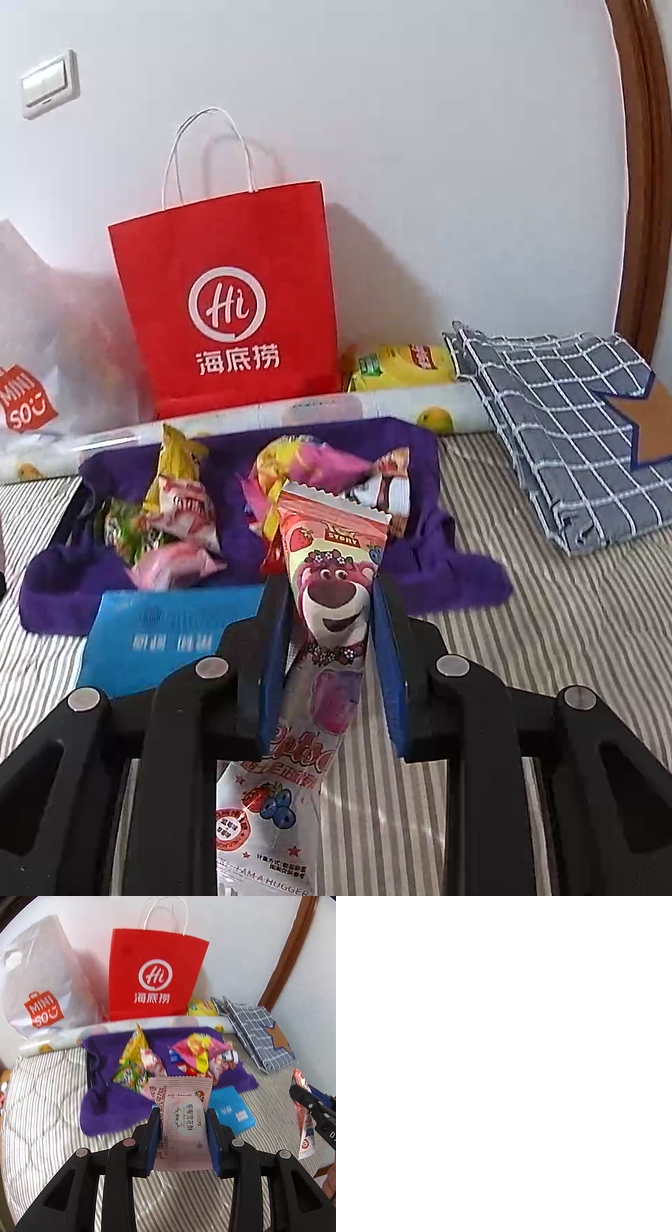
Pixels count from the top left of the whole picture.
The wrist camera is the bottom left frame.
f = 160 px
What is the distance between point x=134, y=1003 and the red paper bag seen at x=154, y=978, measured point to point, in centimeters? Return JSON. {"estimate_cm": 8.4}
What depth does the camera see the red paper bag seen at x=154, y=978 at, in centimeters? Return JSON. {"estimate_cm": 35.5}
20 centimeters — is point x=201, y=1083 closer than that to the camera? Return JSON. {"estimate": true}
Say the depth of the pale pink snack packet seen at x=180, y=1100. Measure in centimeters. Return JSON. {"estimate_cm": 11.7}
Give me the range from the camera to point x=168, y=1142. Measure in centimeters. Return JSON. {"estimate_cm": 9.7}
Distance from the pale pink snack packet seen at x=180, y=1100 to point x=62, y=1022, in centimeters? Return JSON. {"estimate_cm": 34.9}
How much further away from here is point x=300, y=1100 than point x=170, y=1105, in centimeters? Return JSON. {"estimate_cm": 2.3}
